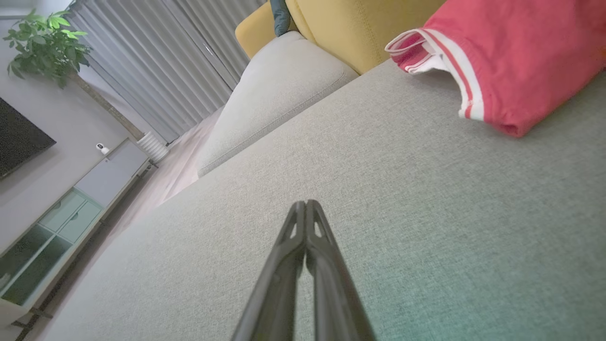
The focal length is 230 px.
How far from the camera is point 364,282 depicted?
15.3cm

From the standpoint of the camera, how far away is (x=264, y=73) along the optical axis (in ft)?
3.416

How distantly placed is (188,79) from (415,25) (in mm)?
3884

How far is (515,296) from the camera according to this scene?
111 mm

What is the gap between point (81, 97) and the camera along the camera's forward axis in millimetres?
2790

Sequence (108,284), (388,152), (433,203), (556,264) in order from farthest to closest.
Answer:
(108,284) > (388,152) > (433,203) > (556,264)

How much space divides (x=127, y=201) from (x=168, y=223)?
278.0 centimetres

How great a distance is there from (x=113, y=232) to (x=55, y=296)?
2.033 feet

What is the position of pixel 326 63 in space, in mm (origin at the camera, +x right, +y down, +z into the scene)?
(69, -375, 691)

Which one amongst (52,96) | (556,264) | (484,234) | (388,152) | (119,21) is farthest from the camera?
(119,21)

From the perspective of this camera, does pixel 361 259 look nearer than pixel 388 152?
Yes

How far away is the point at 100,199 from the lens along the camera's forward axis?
2187mm

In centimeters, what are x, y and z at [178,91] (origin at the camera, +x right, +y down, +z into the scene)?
(-195.9, -153.2, 361.2)

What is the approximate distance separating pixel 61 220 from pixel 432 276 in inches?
104.63

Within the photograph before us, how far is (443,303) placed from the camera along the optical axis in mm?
125

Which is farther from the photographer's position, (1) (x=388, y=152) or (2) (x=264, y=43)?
(2) (x=264, y=43)

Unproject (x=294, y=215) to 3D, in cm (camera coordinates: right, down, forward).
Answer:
(-0.4, 1.1, 9.4)

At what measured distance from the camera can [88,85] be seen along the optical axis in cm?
279.3

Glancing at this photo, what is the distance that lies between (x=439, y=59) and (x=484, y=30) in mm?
37

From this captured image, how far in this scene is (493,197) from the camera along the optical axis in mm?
143

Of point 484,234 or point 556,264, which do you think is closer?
point 556,264

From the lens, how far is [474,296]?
12.0 cm

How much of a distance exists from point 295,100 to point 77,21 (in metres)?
4.282
